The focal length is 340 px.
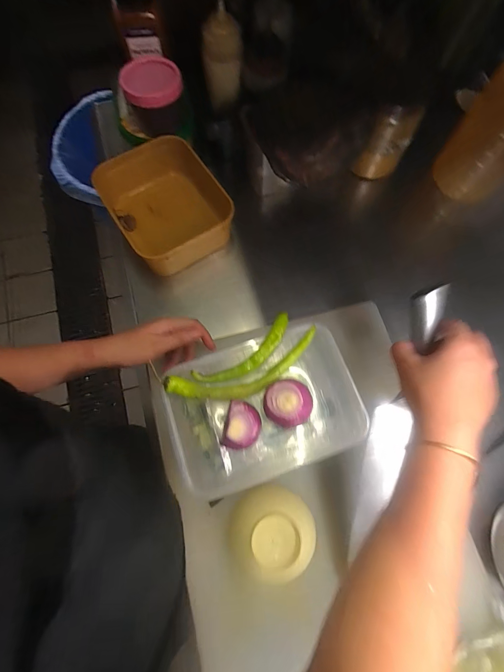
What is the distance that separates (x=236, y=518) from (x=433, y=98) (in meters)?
0.802

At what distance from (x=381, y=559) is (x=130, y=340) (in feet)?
1.086

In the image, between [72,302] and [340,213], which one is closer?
[340,213]

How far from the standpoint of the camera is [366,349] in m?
0.514

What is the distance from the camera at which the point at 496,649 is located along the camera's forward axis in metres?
0.364

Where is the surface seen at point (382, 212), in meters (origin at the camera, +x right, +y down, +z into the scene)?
(0.256, -0.241, 0.664)

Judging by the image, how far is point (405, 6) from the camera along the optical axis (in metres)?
0.551

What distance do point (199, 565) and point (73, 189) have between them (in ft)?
3.859

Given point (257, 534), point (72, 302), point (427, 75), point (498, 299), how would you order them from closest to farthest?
1. point (257, 534)
2. point (427, 75)
3. point (498, 299)
4. point (72, 302)

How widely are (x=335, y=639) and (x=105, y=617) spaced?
145 mm

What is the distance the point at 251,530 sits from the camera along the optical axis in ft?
1.253

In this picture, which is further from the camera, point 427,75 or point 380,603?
point 427,75

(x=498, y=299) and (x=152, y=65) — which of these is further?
(x=498, y=299)

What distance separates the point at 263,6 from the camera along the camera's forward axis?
0.549m

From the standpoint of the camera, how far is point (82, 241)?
1.693m

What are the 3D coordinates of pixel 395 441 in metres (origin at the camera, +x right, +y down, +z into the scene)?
(0.156, 0.115, 0.369)

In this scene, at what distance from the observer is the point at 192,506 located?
419 millimetres

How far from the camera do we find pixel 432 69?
606mm

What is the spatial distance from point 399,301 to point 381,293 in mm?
41

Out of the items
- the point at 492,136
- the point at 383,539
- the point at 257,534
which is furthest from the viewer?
the point at 492,136

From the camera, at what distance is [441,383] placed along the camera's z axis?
29.4cm

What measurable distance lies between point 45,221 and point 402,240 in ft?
5.895

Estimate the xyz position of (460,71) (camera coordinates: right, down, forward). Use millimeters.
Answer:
(372, -473, 606)
